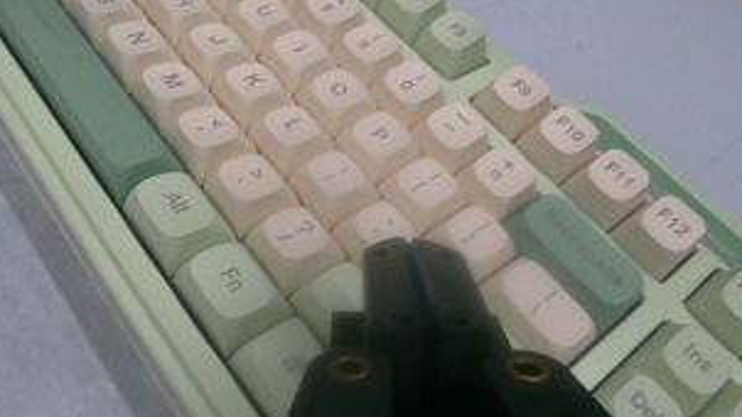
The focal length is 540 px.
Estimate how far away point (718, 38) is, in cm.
28.2
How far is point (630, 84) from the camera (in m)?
0.241
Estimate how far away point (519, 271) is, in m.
0.129
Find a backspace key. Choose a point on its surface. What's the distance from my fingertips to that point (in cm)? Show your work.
Where the fingertips would meet: pixel (407, 300), depth ≈ 11.2 cm
Backspace key: pixel (578, 261), depth ≈ 13.2 cm
Ahead = object depth − fingertip depth = 13.2 − 11.2 = 2.0 cm
Right of the fingertips ≈ 4.4 cm
Down from the fingertips ≈ -0.9 cm
Distance = √(ahead² + right² + down²) = √(2.0² + 4.4² + (-0.9)²) = 4.9 cm
